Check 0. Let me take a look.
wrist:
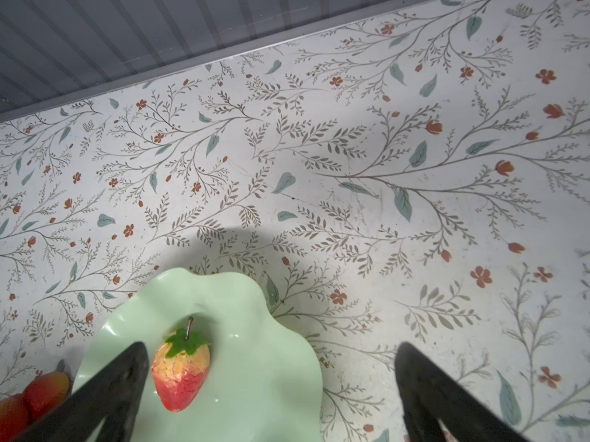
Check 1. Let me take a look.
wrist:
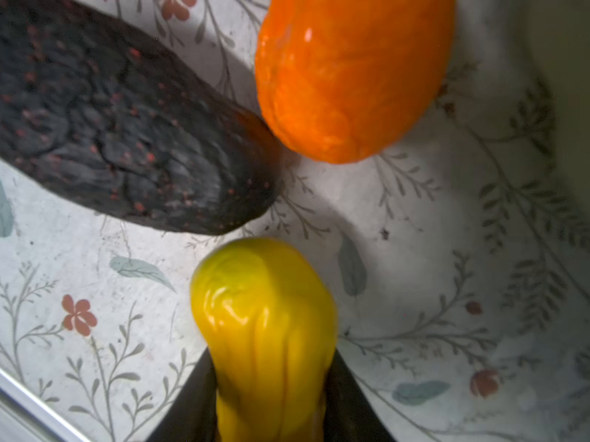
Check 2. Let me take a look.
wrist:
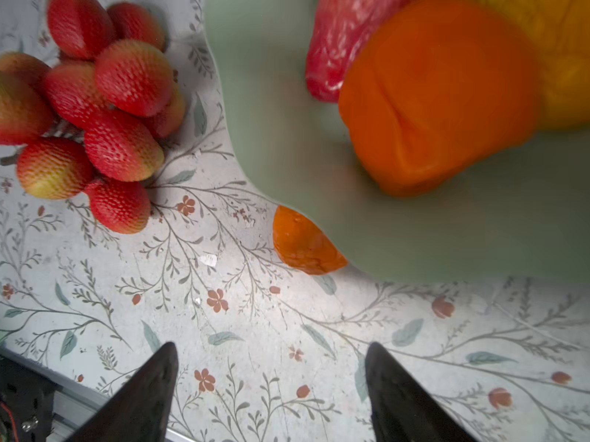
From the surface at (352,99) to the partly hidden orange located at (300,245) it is seventy-one millimetres.
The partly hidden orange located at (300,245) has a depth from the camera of one hundred thirty-five millimetres.
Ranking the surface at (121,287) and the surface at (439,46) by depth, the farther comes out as the surface at (121,287).
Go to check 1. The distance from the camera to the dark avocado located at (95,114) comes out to forty-nine millimetres.
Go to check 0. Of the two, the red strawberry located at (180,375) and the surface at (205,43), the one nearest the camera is the red strawberry located at (180,375).
